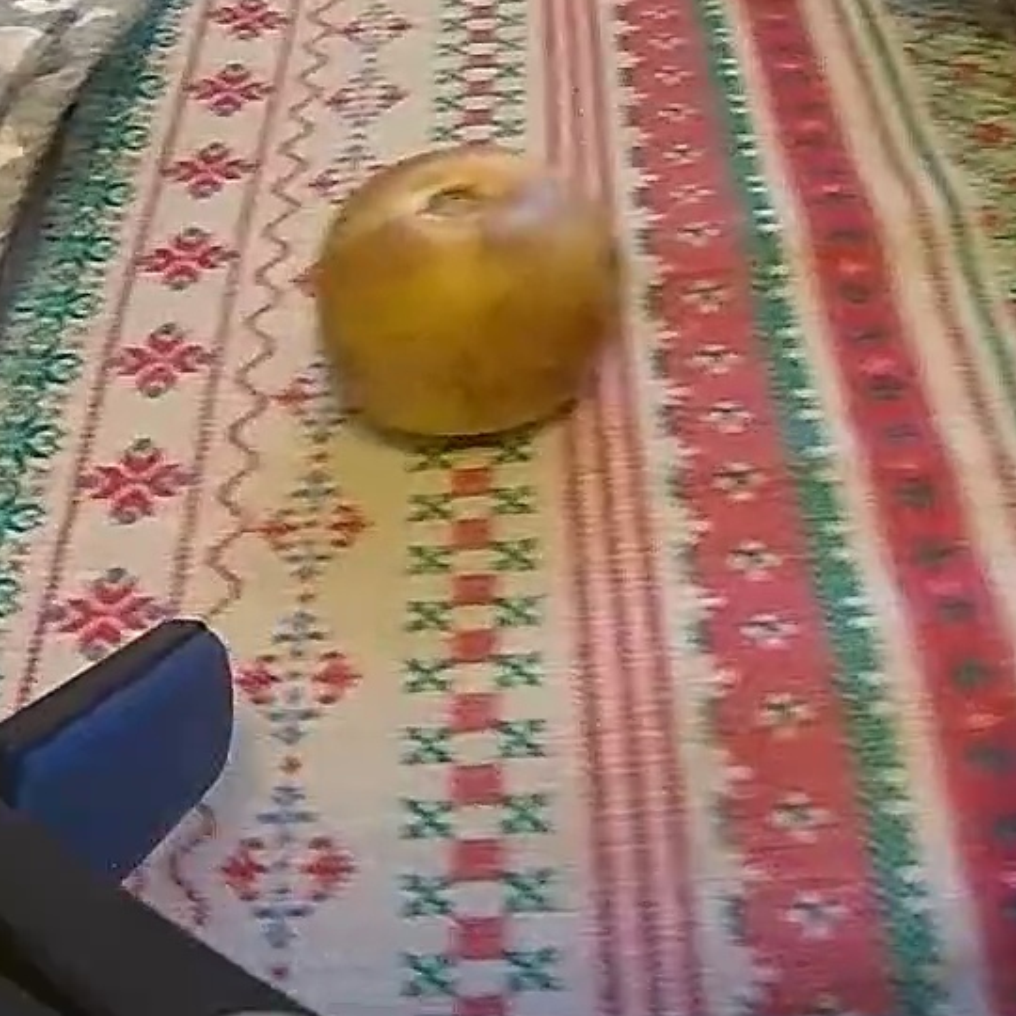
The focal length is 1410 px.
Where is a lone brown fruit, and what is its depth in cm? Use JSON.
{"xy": [461, 288], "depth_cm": 20.5}
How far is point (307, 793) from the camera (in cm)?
17.6
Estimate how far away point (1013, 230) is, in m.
0.259
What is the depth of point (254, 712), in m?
0.185
